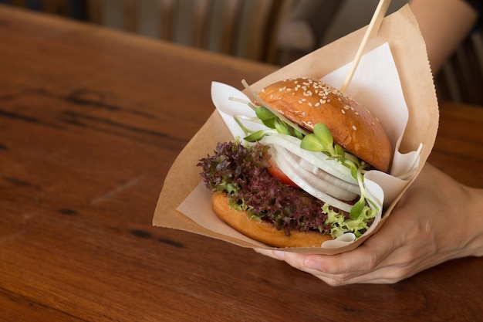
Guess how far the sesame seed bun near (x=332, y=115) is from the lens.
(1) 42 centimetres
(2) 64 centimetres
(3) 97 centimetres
(2) 64 centimetres
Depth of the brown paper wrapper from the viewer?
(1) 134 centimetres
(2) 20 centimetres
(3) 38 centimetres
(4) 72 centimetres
(4) 72 centimetres
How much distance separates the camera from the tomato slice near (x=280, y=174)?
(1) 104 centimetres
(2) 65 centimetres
(2) 65 centimetres
